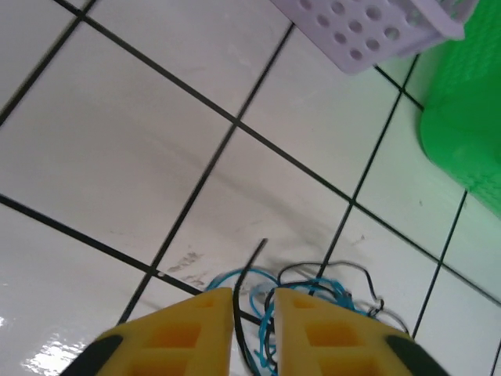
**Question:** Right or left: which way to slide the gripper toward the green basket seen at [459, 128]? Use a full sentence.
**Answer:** With the gripper as reference, the green basket seen at [459, 128] sits to the right.

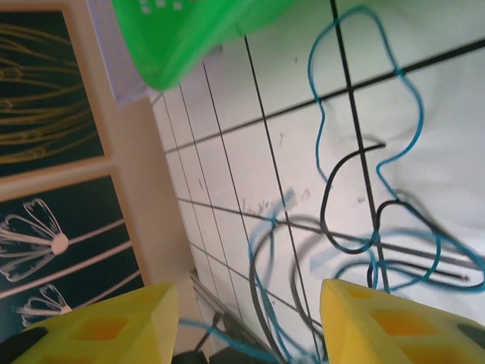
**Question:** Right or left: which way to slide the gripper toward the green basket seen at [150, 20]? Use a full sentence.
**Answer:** With the gripper as reference, the green basket seen at [150, 20] sits to the left.

